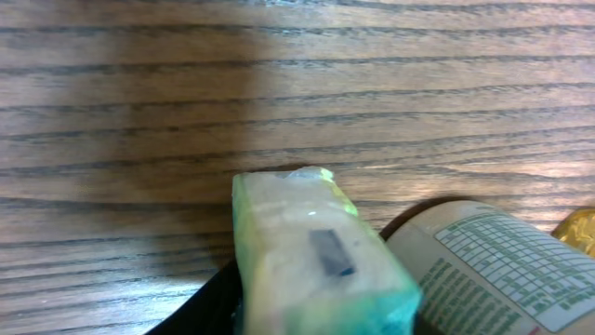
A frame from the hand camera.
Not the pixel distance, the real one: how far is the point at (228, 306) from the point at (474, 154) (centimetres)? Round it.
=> about 9 centimetres
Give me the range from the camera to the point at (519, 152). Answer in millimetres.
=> about 112 millimetres
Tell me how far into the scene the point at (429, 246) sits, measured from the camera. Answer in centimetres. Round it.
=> about 9 centimetres
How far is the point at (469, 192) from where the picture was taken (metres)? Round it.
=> about 0.11 metres
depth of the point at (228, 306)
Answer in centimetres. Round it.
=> about 7 centimetres
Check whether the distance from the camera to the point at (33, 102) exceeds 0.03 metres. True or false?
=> true
